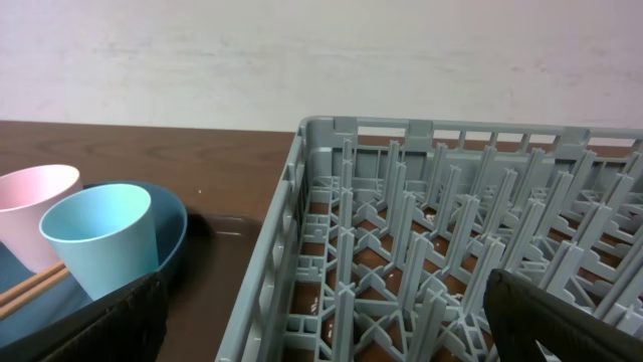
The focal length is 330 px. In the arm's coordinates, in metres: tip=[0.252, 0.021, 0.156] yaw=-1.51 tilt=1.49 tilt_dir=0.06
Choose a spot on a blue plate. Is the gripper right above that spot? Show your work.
Blue plate: pixel (65, 298)
Spot straight below the gripper: below the picture
Gap right in the picture ≈ -0.224 m
Gap up in the picture ≈ 0.129 m
Picture right, in the arm's axes = (cos(yaw), sin(yaw)) = (cos(-1.51), sin(-1.51)) = (0.061, -0.998)
Picture up, in the arm's axes = (-sin(yaw), cos(yaw)) = (0.998, 0.061)
Move = gap right · picture right + gap up · picture up = -0.224 · (0.061, -0.998) + 0.129 · (0.998, 0.061) = (0.115, 0.231) m
New position = tip + move = (0.252, 0.021) + (0.115, 0.231) = (0.367, 0.252) m
Distance to move = √(0.115² + 0.231²) = 0.258 m
Lined up (within 0.02 m)? 0.258 ≥ 0.02, so no
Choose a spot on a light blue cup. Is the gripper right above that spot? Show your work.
Light blue cup: pixel (96, 226)
Spot straight below the gripper: below the picture
Gap right in the picture ≈ -0.197 m
Gap up in the picture ≈ 0.160 m
Picture right, in the arm's axes = (cos(yaw), sin(yaw)) = (cos(-1.51), sin(-1.51)) = (0.061, -0.998)
Picture up, in the arm's axes = (-sin(yaw), cos(yaw)) = (0.998, 0.061)
Move = gap right · picture right + gap up · picture up = -0.197 · (0.061, -0.998) + 0.160 · (0.998, 0.061) = (0.148, 0.206) m
New position = tip + move = (0.252, 0.021) + (0.148, 0.206) = (0.400, 0.227) m
Distance to move = √(0.148² + 0.206²) = 0.254 m
Lined up (within 0.02 m)? 0.254 ≥ 0.02, so no
